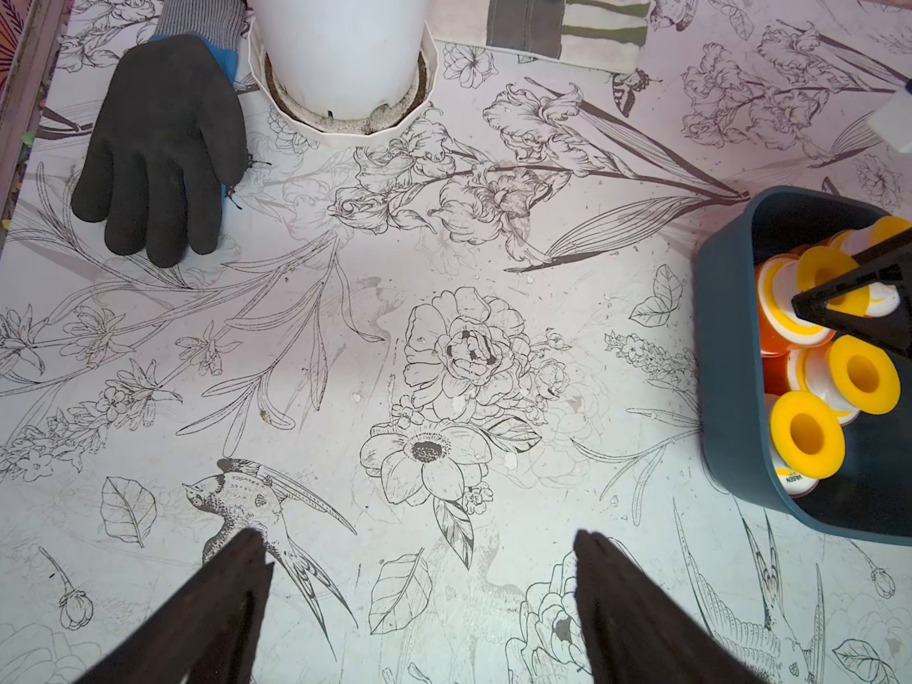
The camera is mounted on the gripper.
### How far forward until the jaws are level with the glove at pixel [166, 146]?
26.4 cm.

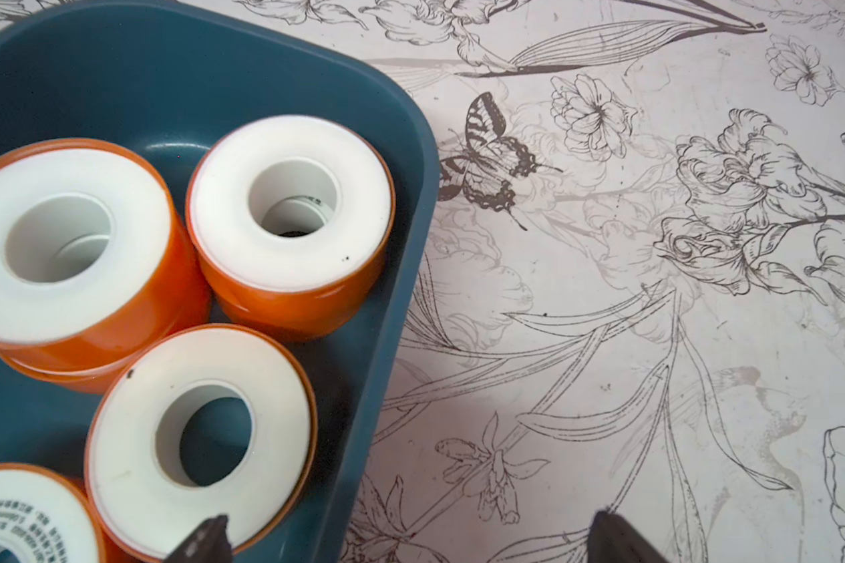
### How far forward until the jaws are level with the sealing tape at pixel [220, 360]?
6.8 cm.

